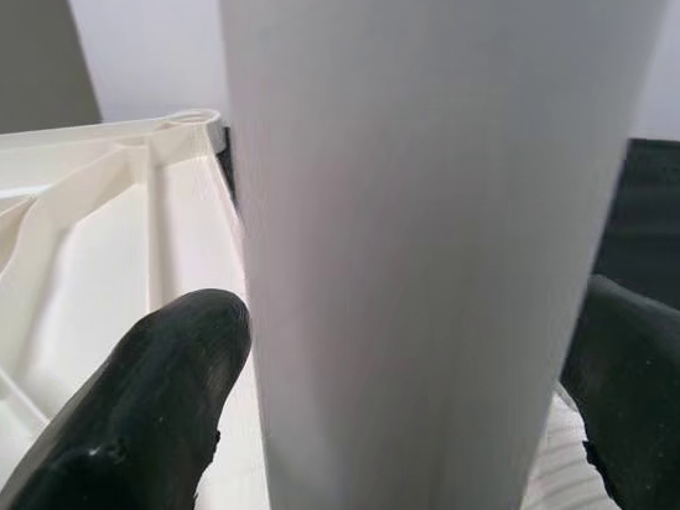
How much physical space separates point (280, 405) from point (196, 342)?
16 millimetres

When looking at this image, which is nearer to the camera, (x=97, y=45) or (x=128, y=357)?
(x=128, y=357)

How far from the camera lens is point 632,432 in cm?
6.7

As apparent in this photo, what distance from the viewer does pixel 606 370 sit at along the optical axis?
7.2 centimetres

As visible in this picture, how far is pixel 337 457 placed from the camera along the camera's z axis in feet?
0.222

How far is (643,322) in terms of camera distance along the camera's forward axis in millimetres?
69

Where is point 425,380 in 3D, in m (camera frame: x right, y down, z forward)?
(0.011, 0.016, 0.062)

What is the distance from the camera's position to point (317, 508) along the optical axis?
7.3 centimetres

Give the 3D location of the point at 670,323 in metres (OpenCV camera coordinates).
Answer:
(0.046, 0.010, 0.068)

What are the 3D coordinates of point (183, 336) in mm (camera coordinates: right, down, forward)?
(-22, 12, 72)

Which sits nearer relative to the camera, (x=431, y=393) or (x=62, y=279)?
(x=431, y=393)

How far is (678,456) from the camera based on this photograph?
0.195ft

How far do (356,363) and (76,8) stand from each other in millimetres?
558

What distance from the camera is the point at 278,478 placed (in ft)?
0.265

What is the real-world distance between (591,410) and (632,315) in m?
0.016

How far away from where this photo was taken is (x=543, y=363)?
0.248 ft

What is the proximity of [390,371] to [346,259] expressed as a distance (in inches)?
0.60

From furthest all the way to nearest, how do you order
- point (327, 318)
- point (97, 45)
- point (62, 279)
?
point (97, 45)
point (62, 279)
point (327, 318)

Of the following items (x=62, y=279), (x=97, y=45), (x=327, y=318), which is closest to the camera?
(x=327, y=318)

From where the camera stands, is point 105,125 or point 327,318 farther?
point 105,125

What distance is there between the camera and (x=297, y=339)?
0.218 ft

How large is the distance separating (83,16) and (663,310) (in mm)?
566
